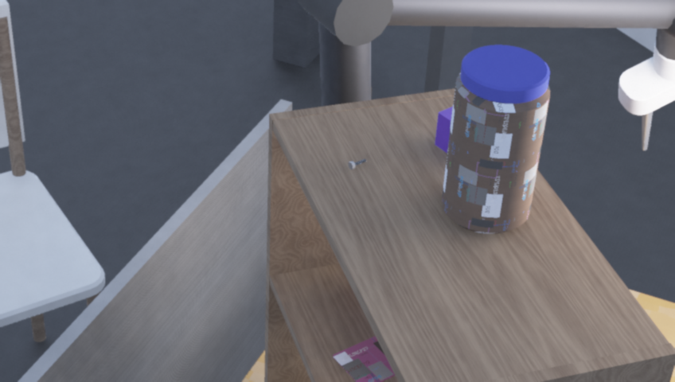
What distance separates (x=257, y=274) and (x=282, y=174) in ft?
2.89

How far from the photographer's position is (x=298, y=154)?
45.87 inches

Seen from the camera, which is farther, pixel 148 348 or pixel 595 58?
pixel 595 58

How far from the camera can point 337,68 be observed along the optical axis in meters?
1.29

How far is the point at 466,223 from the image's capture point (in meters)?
1.08

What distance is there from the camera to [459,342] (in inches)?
38.30

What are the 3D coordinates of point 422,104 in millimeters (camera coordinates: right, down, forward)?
(83, -84, 1244)

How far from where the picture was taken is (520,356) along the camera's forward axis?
0.96m

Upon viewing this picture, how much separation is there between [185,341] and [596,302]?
39.35 inches

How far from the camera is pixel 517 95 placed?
1.00 m

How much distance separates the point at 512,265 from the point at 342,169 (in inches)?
7.43

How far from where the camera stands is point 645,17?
4.641 ft

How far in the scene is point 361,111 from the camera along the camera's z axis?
123.0 cm

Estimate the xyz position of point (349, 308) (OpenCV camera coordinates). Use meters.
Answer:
(0.012, 0.119, 1.287)

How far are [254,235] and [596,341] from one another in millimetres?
1120

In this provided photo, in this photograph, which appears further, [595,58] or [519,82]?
[595,58]
